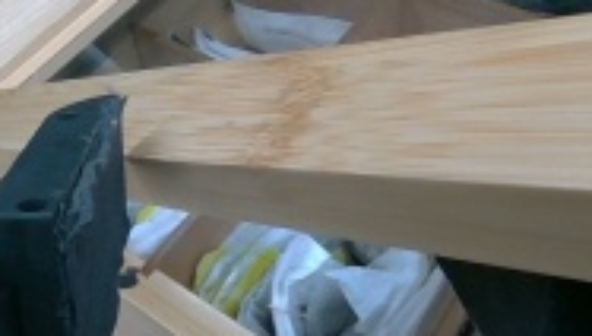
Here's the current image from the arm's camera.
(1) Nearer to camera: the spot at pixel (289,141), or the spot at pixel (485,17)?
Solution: the spot at pixel (289,141)
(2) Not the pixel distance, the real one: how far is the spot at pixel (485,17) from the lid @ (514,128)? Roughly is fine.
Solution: 170 millimeters
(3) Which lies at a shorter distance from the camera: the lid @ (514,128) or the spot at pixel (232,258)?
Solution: the lid @ (514,128)
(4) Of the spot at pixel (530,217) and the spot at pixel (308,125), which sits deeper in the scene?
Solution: the spot at pixel (308,125)
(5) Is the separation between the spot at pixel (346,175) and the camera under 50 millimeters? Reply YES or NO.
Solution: NO
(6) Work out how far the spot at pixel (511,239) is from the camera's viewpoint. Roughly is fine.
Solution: 76 millimeters
